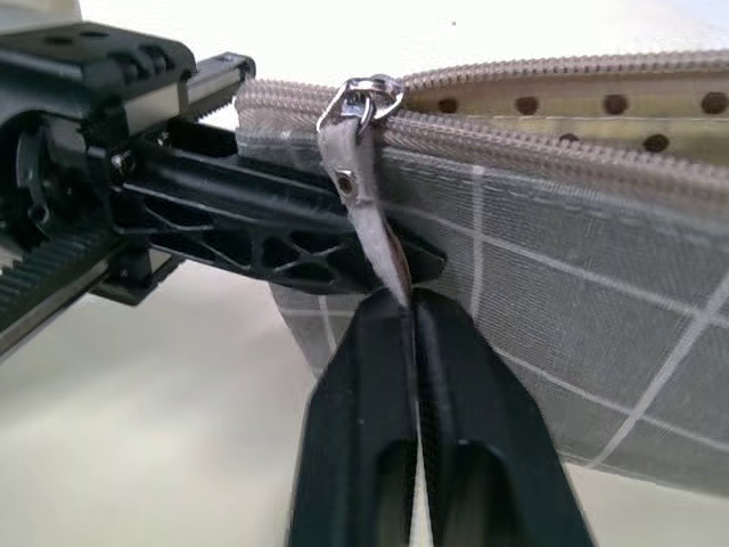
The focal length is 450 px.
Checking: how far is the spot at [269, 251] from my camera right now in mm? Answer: 95
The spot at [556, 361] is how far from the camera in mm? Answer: 100
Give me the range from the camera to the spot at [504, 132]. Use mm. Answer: 74
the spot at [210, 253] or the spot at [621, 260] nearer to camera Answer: spot at [621, 260]
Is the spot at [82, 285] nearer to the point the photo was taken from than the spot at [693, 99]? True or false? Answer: False.
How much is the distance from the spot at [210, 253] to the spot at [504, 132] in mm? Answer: 67
